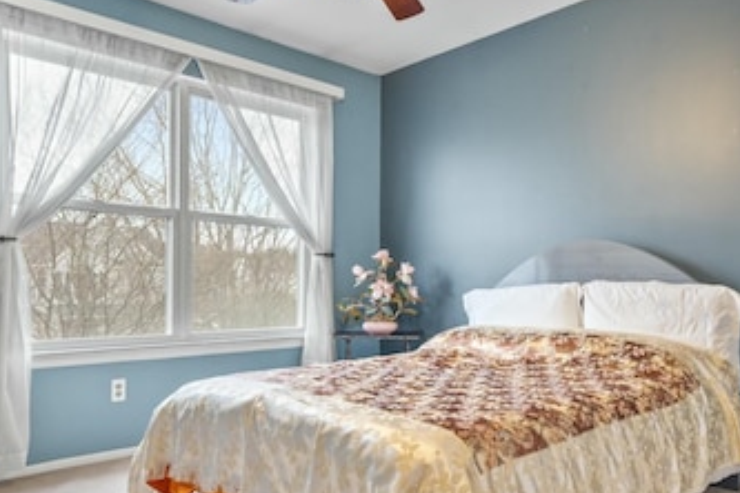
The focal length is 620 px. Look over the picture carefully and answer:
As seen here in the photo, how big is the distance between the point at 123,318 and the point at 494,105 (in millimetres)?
2704

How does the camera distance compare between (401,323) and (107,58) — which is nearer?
(107,58)

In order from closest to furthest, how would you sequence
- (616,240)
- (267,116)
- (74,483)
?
(74,483), (616,240), (267,116)

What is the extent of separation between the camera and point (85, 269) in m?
3.49

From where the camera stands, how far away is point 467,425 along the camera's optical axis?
166cm

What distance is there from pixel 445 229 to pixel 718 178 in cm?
182

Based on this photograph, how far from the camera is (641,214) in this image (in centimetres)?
345

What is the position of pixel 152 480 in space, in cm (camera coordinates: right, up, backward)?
(-88, -95, -246)

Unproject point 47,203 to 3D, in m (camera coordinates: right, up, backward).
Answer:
(-1.64, 0.21, -3.23)

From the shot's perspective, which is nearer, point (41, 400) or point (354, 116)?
point (41, 400)

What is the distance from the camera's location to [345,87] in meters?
4.80

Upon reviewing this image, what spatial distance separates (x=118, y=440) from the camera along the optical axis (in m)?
3.46

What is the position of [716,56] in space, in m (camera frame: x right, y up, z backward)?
(1.75, 0.95, -3.22)

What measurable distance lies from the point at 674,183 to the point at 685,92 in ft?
1.54

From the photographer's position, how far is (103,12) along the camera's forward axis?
3555 mm

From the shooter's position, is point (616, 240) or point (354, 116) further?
point (354, 116)

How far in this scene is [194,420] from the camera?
2283 millimetres

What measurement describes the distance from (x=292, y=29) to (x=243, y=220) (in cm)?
126

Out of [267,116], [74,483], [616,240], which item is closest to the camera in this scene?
[74,483]

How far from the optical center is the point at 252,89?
163 inches

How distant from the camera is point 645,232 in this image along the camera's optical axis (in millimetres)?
3415

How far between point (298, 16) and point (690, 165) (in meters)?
2.40

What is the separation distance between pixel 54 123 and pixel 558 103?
9.34ft
